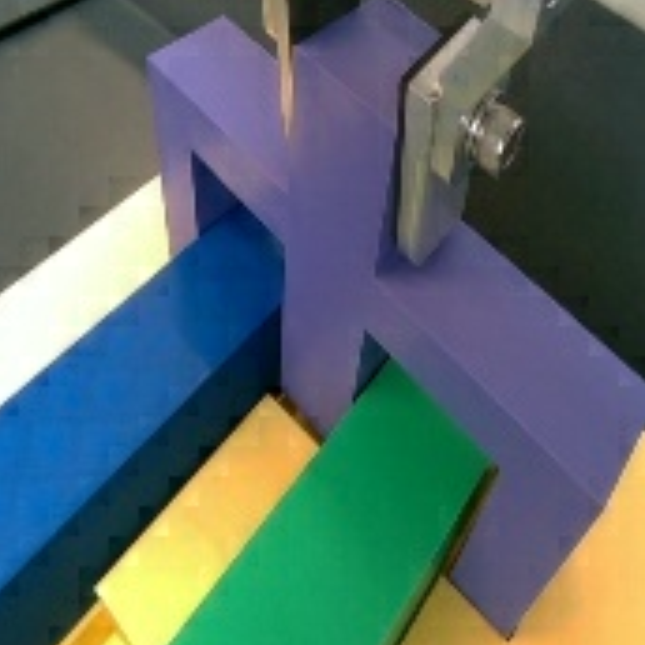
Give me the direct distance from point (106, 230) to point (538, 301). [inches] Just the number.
7
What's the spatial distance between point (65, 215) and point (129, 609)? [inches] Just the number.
8
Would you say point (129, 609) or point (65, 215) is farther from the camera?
point (65, 215)
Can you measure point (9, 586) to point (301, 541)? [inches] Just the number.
3
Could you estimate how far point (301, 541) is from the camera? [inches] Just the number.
6
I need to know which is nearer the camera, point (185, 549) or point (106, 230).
point (185, 549)
